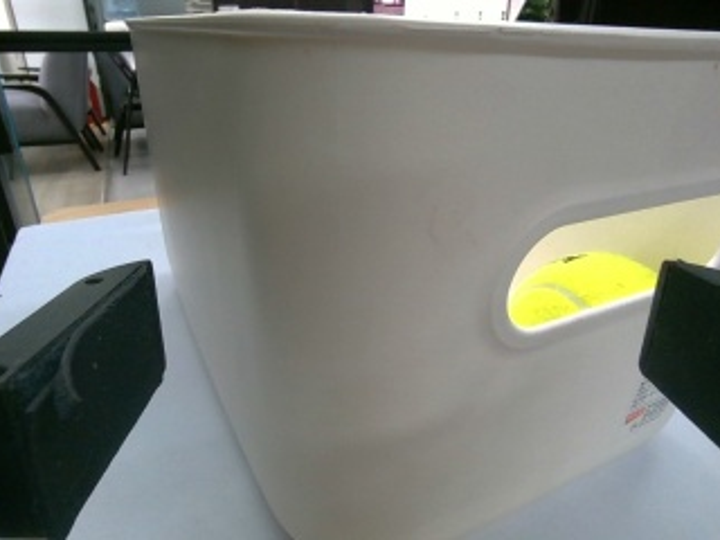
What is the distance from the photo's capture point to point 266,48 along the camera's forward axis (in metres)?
0.077

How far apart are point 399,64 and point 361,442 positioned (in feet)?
0.266

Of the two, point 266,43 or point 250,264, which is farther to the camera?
point 250,264

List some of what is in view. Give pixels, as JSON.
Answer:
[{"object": "yellow-green ball", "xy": [577, 289]}]

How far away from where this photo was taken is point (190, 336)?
26.9 centimetres

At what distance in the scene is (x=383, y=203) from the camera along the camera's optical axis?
0.085 m

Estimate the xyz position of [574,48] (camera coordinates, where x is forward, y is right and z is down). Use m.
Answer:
(0.089, 0.039, -0.040)

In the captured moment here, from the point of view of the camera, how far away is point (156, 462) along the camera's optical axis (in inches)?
7.67

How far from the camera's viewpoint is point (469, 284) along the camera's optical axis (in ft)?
0.338

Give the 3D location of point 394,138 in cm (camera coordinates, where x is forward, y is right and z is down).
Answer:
(8.1, 0.6, -2.2)

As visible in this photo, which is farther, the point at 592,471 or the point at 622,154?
the point at 592,471

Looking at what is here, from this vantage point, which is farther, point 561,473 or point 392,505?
point 561,473

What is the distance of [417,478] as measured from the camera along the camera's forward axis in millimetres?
130

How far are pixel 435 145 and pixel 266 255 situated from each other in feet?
0.126

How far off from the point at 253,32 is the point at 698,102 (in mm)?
101

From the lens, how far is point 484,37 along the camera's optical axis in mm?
77

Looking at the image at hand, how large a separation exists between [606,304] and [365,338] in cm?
7.7

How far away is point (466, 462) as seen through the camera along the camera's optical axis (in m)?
0.138
